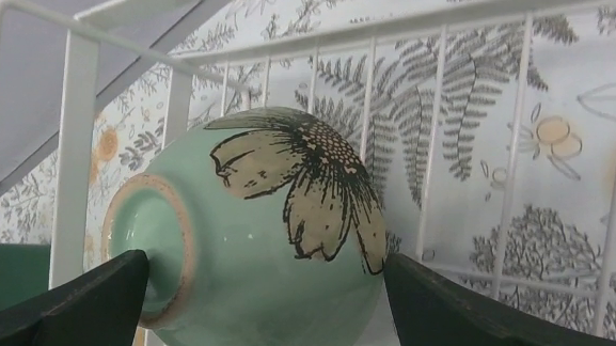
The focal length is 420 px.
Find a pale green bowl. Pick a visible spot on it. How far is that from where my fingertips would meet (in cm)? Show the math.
Where the fingertips would meet: pixel (266, 261), depth ≈ 14.9 cm
Pale green bowl: pixel (253, 217), depth ≈ 12.1 cm
Forward = object depth − fingertip depth = 12.1 − 14.9 = -2.8 cm
Right of the fingertips ≈ -0.3 cm
Down from the fingertips ≈ -1.6 cm
Total distance = √(forward² + right² + down²) = √((-2.8)² + (-0.3)² + (-1.6)²) = 3.2 cm
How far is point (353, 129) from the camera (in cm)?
21.2
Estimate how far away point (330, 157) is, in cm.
14.1
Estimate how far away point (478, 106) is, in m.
0.176
